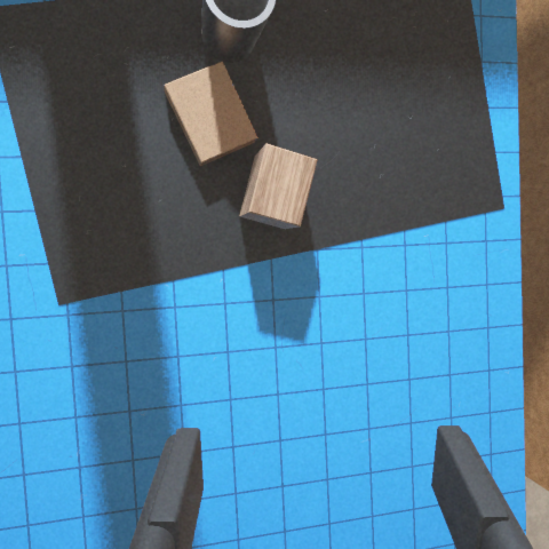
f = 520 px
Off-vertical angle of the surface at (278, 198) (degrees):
90
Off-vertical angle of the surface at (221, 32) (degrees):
2
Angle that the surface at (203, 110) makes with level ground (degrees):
0
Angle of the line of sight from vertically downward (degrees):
11
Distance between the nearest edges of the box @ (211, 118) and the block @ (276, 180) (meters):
0.011
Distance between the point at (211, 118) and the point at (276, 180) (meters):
0.083
